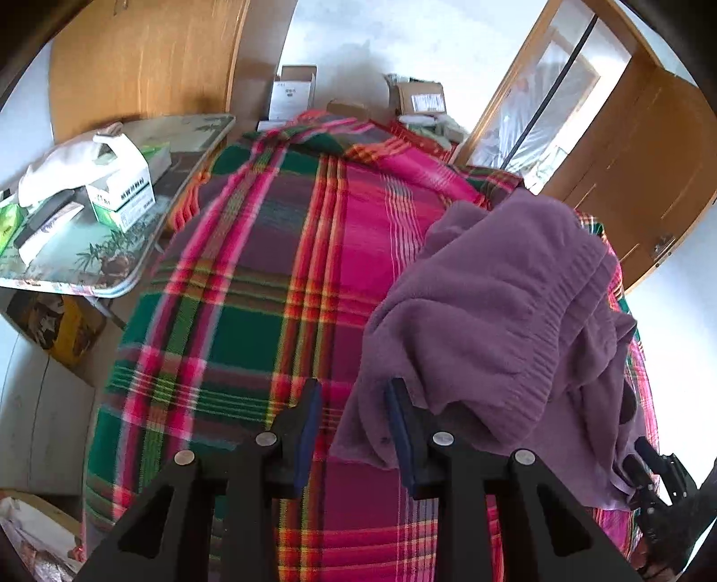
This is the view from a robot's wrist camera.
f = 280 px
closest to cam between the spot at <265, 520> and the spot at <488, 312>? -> The spot at <265, 520>
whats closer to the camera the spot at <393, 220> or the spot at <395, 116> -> The spot at <393, 220>
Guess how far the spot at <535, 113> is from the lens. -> 105.5 centimeters
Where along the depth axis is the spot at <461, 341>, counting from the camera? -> 11.8 centimeters
